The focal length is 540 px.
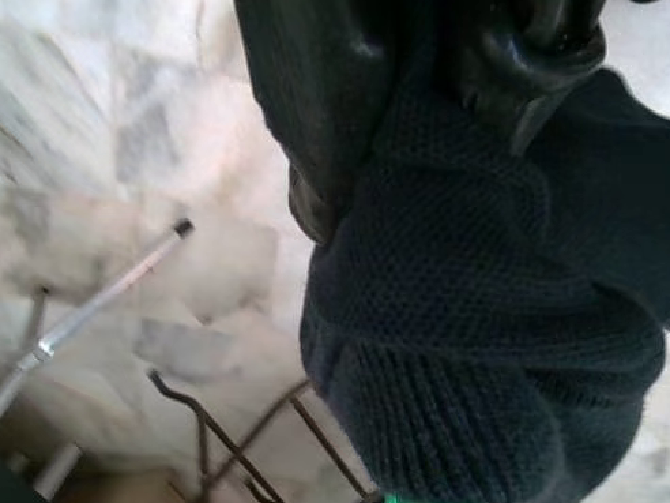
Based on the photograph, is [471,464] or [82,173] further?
[82,173]

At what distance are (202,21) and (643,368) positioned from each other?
0.894 m

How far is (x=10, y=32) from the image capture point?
915 mm

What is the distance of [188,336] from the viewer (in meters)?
1.205

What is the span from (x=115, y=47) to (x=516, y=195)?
966 millimetres

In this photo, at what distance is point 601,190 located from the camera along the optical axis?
111mm

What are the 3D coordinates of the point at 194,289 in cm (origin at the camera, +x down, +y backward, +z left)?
(8.0, -112.9, 28.9)

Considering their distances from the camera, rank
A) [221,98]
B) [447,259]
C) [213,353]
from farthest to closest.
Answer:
1. [213,353]
2. [221,98]
3. [447,259]

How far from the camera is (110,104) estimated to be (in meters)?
0.948

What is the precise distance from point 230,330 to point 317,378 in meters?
1.127

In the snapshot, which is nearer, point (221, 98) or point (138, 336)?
point (221, 98)

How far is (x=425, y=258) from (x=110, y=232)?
44.40 inches

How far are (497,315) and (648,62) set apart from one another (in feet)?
2.862

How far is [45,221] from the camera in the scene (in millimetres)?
1107

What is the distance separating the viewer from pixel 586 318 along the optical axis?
6.3 cm

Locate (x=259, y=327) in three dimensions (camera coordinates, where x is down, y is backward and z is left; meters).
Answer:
(0.163, -1.154, 0.160)

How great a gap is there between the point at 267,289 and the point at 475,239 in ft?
3.449

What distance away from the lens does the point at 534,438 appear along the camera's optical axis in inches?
2.39

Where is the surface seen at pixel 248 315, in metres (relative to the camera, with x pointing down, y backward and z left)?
(0.135, -1.143, 0.181)

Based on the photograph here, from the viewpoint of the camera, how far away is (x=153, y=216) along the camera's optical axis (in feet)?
3.451

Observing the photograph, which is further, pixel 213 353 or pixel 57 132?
pixel 213 353

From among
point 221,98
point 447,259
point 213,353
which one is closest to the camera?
point 447,259

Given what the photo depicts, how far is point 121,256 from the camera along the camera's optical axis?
1.121m
